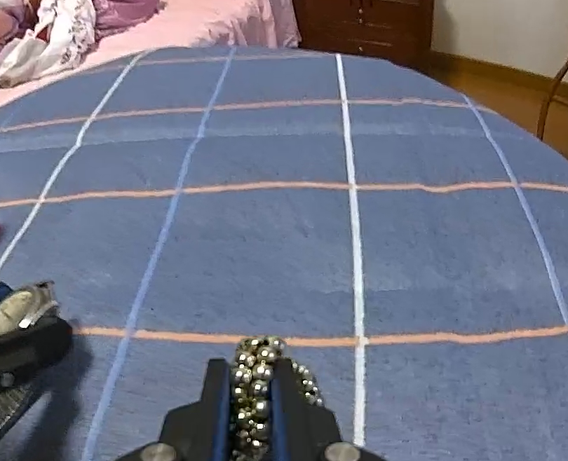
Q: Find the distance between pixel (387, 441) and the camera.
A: 0.125 m from the camera.
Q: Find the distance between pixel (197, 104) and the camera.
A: 0.293 m from the camera.
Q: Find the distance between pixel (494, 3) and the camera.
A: 1.548 m from the camera.
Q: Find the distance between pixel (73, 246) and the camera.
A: 0.201 m from the camera.
